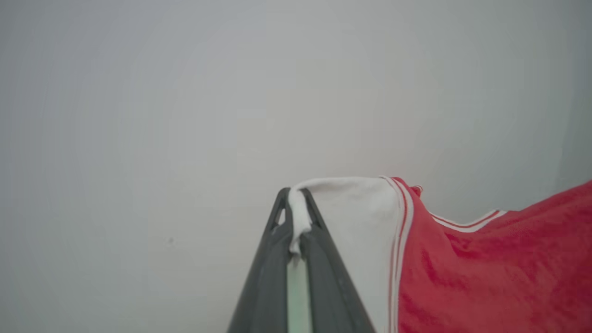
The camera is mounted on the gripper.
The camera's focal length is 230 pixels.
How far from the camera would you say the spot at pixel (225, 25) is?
31.9cm
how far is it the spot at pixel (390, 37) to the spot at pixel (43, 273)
63.9cm
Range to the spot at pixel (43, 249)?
28.9cm
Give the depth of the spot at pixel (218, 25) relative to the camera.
31.7cm
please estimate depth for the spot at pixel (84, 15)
26.6cm
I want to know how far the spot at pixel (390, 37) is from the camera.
38.6cm
